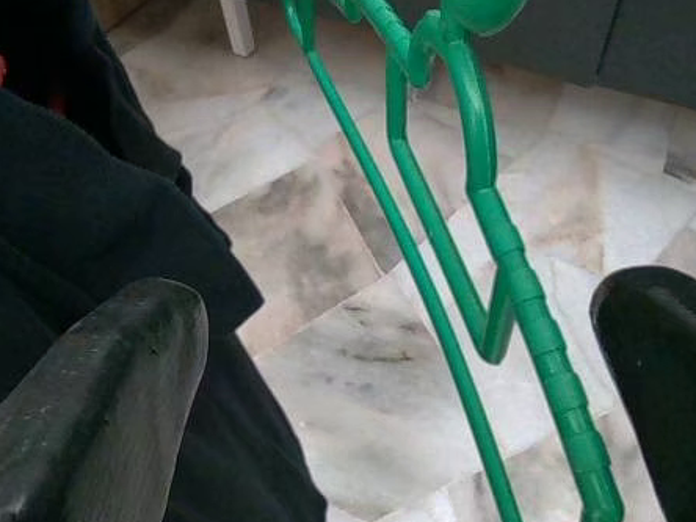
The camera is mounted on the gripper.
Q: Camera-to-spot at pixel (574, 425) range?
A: Approximately 9.3 cm
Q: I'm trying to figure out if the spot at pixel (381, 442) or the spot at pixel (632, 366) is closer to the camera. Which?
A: The spot at pixel (632, 366)
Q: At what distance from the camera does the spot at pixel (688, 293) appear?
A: Approximately 8.4 cm
